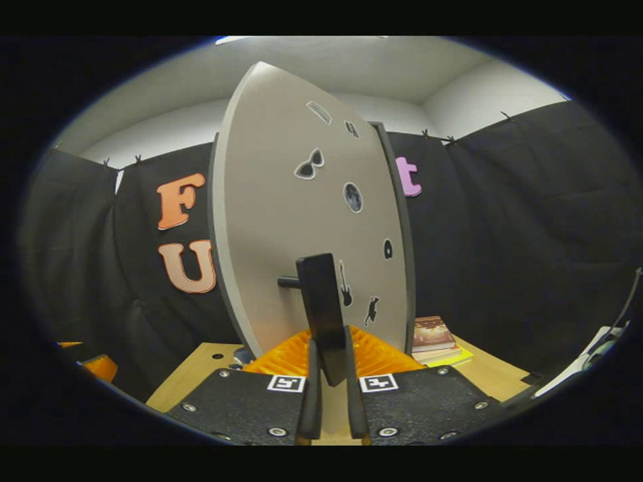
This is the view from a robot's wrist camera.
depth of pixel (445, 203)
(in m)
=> 0.728
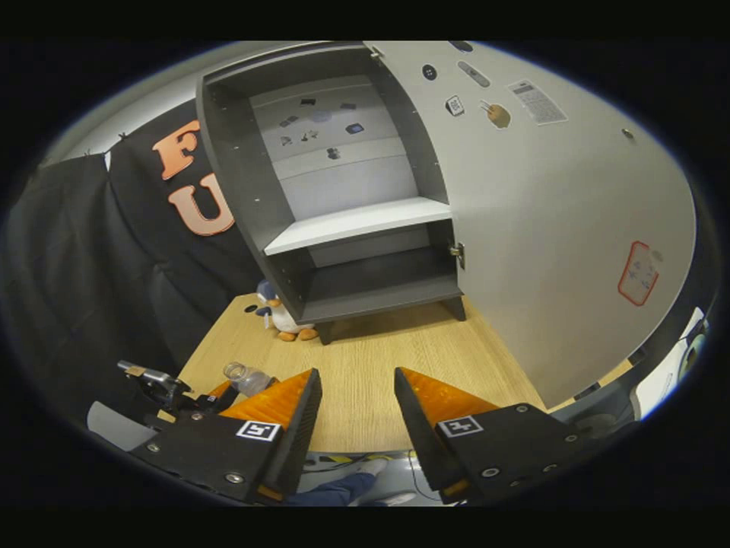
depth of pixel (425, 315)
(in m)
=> 0.589
